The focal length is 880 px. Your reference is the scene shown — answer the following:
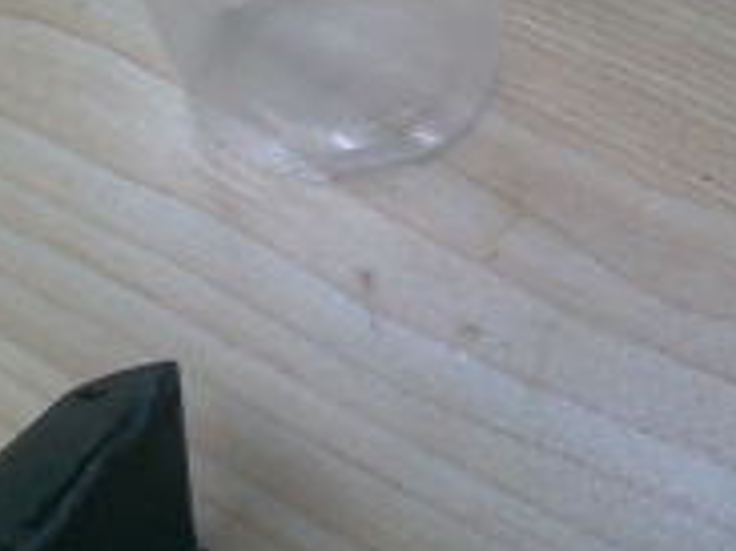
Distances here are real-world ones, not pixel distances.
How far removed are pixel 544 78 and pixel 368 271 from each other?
0.147 ft

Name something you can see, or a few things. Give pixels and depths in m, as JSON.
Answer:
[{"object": "cup", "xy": [327, 50], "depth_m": 0.123}]

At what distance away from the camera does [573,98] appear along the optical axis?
135 mm

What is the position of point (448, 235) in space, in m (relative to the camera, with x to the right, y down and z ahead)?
(0.012, -0.005, 0.123)

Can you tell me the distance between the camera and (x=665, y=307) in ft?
0.37

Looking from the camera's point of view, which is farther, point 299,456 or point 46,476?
point 299,456

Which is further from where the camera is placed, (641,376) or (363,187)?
(363,187)

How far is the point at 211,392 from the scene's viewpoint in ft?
0.37

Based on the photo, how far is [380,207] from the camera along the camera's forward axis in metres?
0.13

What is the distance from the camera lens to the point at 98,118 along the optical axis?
5.55 inches

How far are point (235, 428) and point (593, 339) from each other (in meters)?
0.05

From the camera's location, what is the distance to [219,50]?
4.85 inches

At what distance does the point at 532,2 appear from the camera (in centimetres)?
14.8

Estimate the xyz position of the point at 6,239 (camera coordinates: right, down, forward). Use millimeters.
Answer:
(-51, -5, 129)

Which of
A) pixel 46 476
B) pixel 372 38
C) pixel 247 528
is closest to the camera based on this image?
pixel 46 476

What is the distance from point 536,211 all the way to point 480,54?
0.083ft

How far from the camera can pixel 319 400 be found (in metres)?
0.11
